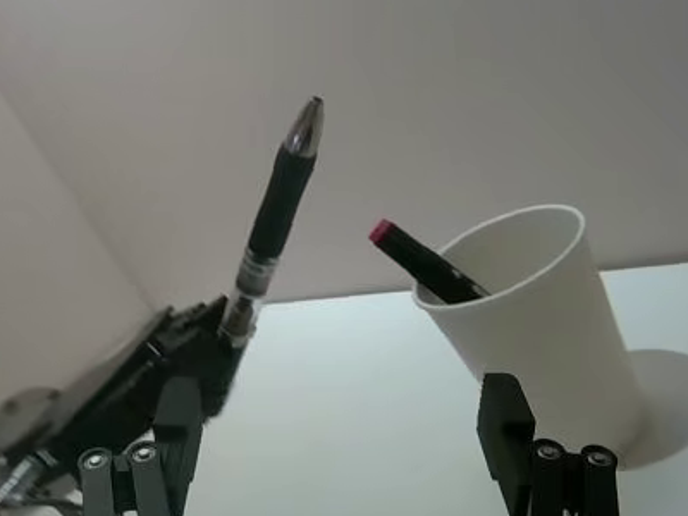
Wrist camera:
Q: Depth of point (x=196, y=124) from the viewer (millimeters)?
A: 715
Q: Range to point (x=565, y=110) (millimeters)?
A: 452
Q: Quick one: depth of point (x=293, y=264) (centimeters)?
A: 76.8
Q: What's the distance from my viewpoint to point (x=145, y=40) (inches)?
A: 26.7
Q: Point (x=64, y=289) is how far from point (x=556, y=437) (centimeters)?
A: 83.6
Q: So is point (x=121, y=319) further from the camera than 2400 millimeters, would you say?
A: No.
